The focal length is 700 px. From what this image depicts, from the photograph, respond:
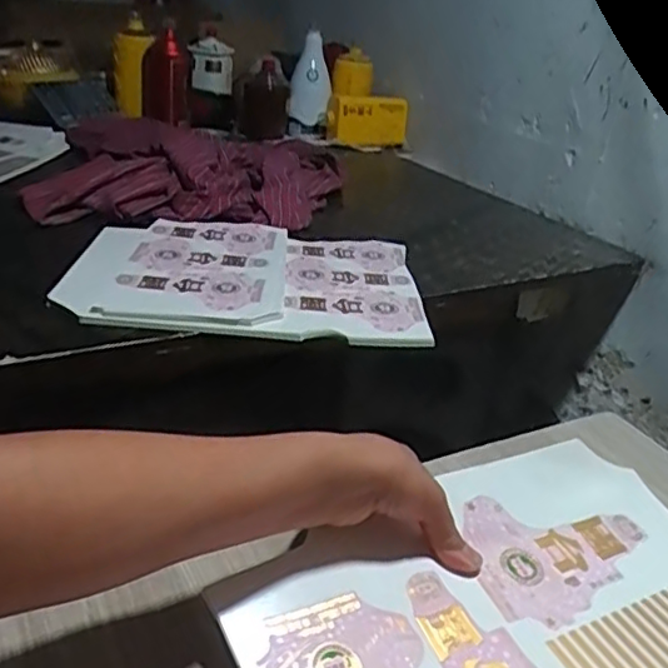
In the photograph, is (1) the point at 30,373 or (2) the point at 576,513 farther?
(1) the point at 30,373

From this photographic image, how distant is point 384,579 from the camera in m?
0.426

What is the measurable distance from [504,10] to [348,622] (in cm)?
100.3

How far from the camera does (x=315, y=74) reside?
1445 millimetres

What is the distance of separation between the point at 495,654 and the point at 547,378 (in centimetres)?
76.1

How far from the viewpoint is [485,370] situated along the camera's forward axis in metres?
1.095

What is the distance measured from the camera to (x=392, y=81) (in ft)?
4.670

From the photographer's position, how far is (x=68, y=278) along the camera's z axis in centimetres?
70.8

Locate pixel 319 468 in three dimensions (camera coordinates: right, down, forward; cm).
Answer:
(-0.8, 7.4, 38.6)

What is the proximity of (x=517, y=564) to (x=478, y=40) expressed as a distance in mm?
949

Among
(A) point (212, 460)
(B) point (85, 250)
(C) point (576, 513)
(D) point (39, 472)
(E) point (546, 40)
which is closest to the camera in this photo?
(D) point (39, 472)

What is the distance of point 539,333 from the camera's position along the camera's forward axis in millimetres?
1063

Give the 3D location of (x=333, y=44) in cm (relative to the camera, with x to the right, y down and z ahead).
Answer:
(-0.1, -63.2, 153.4)

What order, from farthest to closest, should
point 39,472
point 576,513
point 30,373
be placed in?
point 30,373, point 576,513, point 39,472

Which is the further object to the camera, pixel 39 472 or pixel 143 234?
pixel 143 234

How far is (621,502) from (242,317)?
0.360m

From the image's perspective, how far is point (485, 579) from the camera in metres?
0.446

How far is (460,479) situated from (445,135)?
957 millimetres

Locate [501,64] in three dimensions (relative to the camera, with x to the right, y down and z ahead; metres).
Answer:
(0.272, -0.439, 1.146)

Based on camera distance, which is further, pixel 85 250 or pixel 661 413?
pixel 661 413

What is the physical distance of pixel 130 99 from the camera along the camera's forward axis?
141.1cm

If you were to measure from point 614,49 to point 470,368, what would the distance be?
19.45 inches

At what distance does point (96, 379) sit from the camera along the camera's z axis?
2.070ft
